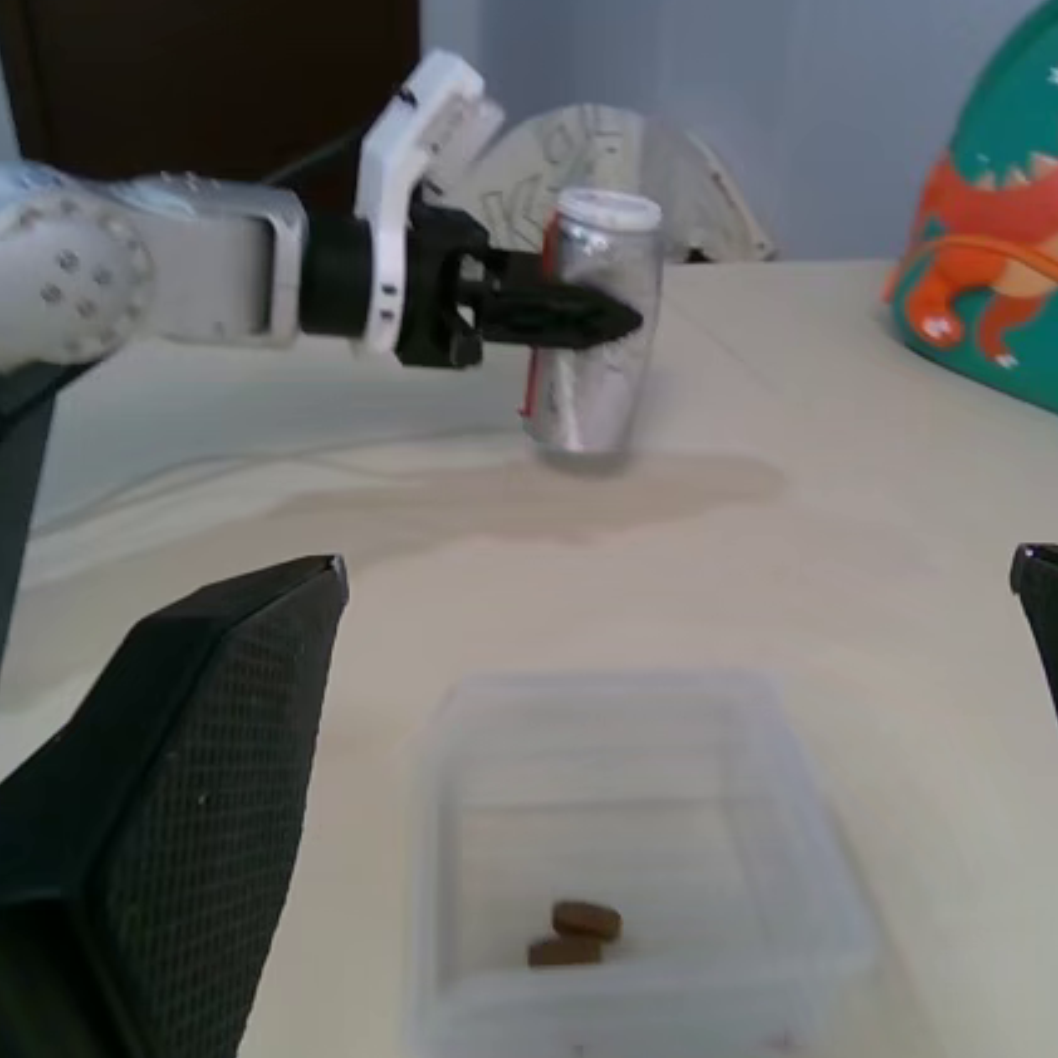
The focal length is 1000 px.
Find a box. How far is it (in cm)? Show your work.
Position in the image: (654, 797)
Edges: (417, 875), (844, 865)
Size in pixels = √((844 - 417)² + (875 - 865)²) = 427 px
Physical size ≈ 11.8 cm
Depth = focal length · physical size / size in pixels = 1000 · 11.8 / 427 = 27.6 cm
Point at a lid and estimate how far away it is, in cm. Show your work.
Position in the image: (591, 207)
Edges: (558, 200), (659, 218)
Size in pixels = √((659 - 558)² + (218 - 200)²) = 103 px
Physical size ≈ 4.5 cm
Depth = focal length · physical size / size in pixels = 1000 · 4.5 / 103 = 43.7 cm
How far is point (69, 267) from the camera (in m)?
0.32
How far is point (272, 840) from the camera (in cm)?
7.9
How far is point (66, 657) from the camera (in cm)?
33.0
